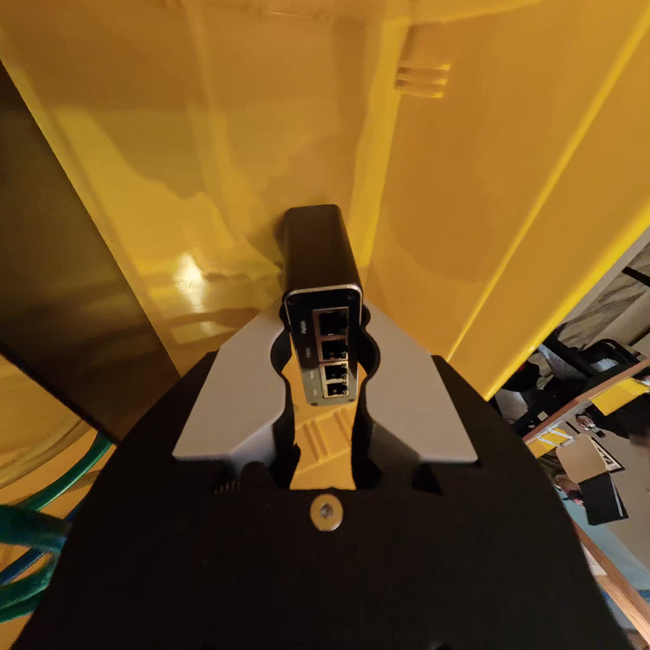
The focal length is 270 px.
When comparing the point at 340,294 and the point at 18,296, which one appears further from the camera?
the point at 340,294

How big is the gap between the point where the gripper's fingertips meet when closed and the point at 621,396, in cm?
240.3

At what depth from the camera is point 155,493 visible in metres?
0.056

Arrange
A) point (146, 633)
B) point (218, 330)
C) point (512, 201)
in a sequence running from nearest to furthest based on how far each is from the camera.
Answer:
point (146, 633) → point (512, 201) → point (218, 330)

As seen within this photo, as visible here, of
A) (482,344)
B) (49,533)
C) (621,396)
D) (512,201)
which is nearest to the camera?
(49,533)

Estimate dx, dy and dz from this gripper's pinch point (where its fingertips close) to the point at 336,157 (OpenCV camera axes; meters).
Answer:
(0.005, -0.062, -0.027)

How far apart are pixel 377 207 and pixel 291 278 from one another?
0.272 ft

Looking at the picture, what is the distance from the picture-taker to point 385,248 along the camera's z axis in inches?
6.23

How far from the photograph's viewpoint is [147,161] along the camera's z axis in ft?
0.324

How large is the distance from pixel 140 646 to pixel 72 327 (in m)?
0.066

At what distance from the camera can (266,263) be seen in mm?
148

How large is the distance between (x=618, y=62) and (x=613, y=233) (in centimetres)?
4.0

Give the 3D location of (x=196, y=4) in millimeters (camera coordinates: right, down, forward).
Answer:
(-38, -94, 80)

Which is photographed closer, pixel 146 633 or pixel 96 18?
pixel 146 633

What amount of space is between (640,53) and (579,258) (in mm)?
47

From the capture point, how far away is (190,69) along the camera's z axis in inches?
3.48

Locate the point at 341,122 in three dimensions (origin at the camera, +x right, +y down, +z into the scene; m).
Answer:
(0.007, -0.087, 0.117)

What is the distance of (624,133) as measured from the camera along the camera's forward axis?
0.221 feet

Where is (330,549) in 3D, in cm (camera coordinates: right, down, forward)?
(0.1, 3.7, 4.5)

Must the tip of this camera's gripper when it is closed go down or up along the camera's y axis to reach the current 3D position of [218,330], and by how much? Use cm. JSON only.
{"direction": "down", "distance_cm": 1.8}

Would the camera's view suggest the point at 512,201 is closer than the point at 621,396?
Yes

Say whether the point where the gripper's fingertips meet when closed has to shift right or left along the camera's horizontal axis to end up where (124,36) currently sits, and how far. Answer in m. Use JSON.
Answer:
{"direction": "left", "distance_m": 0.058}

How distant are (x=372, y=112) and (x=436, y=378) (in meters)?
0.116

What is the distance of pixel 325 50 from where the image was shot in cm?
9.9

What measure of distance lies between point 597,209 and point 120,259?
16.8cm

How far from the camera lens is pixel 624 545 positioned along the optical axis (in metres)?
4.408

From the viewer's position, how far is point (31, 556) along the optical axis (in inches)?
4.00
